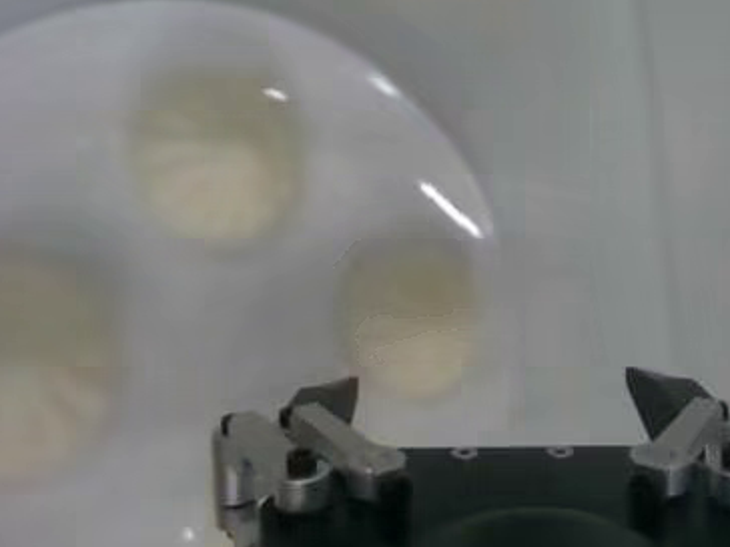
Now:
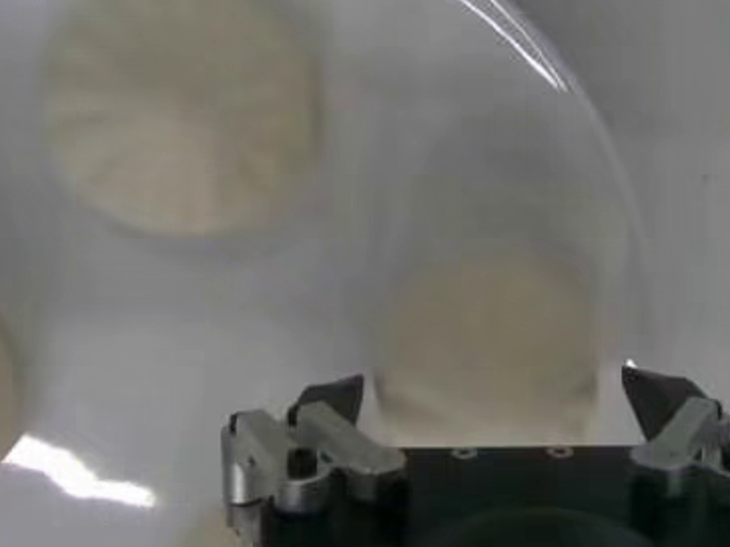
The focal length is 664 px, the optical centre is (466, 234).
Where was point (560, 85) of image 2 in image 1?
[445, 142]
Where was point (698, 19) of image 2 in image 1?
[513, 104]
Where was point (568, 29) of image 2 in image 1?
[440, 110]
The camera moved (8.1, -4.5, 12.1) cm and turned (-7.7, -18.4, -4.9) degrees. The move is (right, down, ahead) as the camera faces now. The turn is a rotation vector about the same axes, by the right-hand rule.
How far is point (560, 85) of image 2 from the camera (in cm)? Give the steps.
Same point in image 1: (445, 142)
Lens distortion: small
With the camera's turn undone = (445, 142) rotated by (7.7, 18.4, 4.9) degrees = (679, 50)
Shift in x = 679 - 560 = 119 px
Pixels from centre = 679 - 466 = 213 px
Depth = (focal length * move right - pixels from centre * move ahead) / shift = (664 * 8.1 - 213 * 12.1) / 119 = (5378.4 - 2577.3) / 119 = 2801.1 / 119 = 23.5 cm
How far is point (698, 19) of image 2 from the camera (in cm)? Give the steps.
Same point in image 1: (513, 104)
Lens distortion: small
With the camera's turn undone = (513, 104) rotated by (7.7, 18.4, 4.9) degrees = (764, 7)
Shift in x = 764 - 698 = 66 px
Pixels from centre = 764 - 466 = 298 px
Depth = (focal length * move right - pixels from centre * move ahead) / shift = (664 * 8.1 - 298 * 12.1) / 66 = (5378.4 - 3605.8) / 66 = 1772.6 / 66 = 26.9 cm
